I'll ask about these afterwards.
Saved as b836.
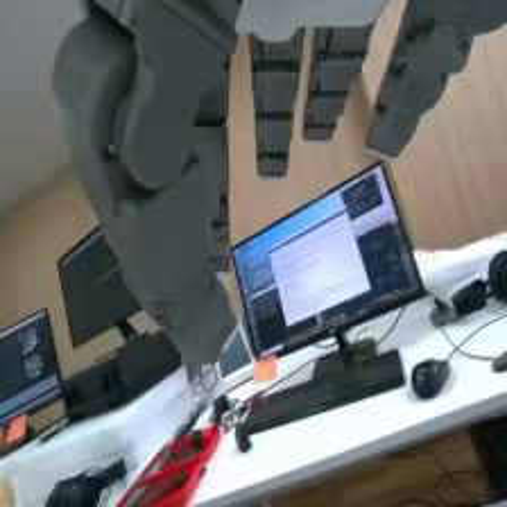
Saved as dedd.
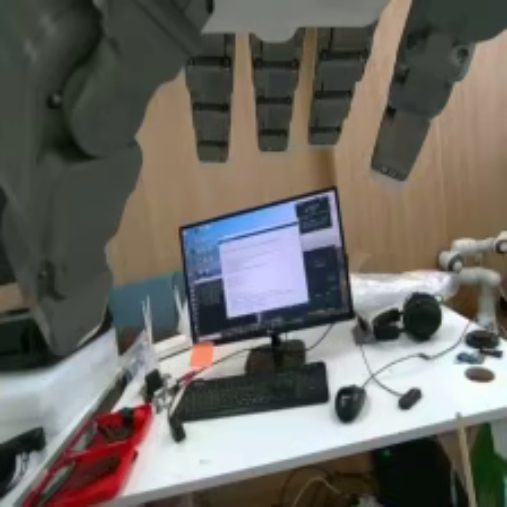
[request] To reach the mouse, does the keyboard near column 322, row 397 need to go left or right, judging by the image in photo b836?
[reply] right
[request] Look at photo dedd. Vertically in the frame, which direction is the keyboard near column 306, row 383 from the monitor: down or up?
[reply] down
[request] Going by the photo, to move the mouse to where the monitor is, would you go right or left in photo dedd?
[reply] left
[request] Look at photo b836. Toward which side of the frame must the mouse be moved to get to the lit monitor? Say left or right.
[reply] left
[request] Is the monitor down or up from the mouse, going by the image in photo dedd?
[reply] up
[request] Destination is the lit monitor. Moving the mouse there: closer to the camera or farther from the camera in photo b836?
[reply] farther
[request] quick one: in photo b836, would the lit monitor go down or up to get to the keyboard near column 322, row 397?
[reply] down
